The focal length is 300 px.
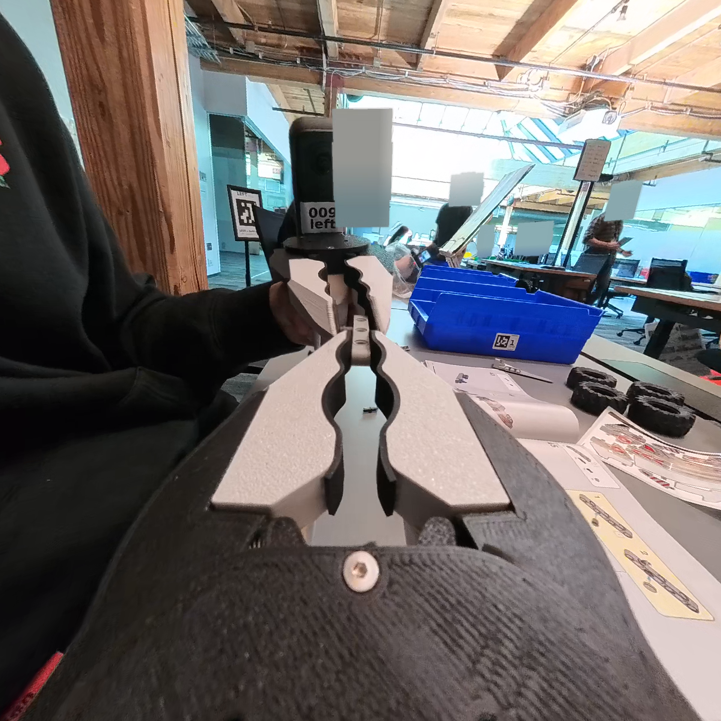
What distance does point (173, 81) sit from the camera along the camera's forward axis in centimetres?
66.7

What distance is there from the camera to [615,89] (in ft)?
13.32

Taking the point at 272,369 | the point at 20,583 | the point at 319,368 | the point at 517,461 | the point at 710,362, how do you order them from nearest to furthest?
1. the point at 517,461
2. the point at 319,368
3. the point at 20,583
4. the point at 272,369
5. the point at 710,362

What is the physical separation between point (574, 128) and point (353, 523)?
627.0cm

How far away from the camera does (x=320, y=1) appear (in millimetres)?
3202

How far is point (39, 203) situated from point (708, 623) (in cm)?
48.2

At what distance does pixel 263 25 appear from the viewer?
3.86m

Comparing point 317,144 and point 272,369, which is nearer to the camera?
point 317,144

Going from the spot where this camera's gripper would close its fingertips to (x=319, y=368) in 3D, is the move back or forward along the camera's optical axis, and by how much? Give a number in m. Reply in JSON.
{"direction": "back", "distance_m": 0.048}

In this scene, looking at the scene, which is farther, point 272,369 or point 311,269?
point 272,369

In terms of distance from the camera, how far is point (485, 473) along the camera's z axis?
0.229ft

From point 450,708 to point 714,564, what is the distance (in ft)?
0.93

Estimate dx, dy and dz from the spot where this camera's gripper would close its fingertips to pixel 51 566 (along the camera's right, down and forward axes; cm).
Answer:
(-16.5, 12.4, 0.9)

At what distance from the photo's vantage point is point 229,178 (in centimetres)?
498.2

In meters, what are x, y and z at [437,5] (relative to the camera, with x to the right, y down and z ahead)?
(0.817, -3.758, 3.202)

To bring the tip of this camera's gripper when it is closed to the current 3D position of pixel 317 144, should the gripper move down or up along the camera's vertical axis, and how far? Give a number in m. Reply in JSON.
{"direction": "up", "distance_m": 0.140}

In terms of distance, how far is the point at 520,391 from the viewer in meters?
0.41

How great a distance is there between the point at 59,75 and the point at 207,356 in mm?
3704

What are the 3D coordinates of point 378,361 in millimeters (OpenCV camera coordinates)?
(7, 0, 119)

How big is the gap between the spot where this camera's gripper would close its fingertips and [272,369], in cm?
26.6

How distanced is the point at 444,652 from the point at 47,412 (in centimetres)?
25.9

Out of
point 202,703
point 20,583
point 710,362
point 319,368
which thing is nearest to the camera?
point 202,703

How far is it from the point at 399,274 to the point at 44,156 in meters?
0.90

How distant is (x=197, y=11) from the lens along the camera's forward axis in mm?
3730

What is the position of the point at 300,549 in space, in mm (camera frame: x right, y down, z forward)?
(-10, 33, 52)

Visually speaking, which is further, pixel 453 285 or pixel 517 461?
pixel 453 285

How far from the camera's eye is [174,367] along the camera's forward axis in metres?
0.30
